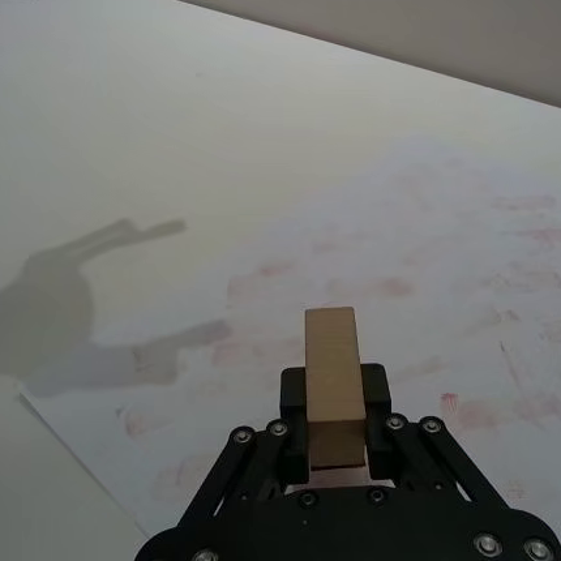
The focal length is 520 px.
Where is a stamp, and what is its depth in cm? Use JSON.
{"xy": [334, 376], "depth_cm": 16.7}
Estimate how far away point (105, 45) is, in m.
0.499
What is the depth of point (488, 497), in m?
0.124
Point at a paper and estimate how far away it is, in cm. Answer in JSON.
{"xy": [491, 275], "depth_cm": 26.8}
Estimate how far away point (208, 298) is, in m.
0.255
